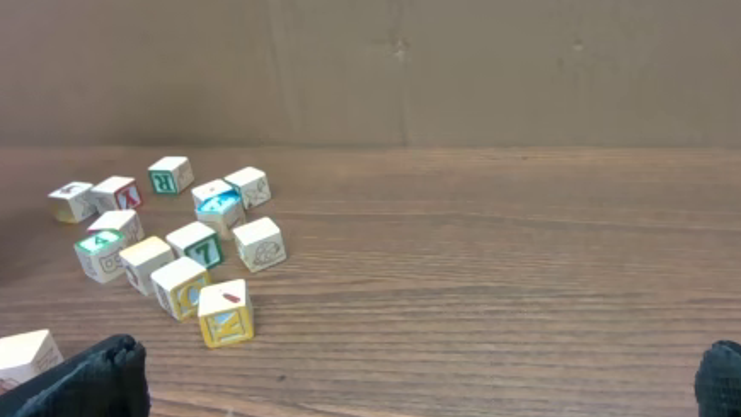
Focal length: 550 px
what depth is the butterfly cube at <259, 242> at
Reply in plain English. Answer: It's 440 mm away.
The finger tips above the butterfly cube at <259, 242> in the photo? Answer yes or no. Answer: No.
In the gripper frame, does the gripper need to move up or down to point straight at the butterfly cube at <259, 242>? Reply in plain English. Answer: You'd move down.
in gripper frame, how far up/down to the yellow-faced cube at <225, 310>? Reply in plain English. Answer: Go 167 mm down.
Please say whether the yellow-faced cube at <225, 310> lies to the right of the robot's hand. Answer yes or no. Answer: no
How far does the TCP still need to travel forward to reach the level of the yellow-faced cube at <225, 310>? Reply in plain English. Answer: 217 mm in the pointing direction.
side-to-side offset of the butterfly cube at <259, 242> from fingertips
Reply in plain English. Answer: About 141 mm to the left.
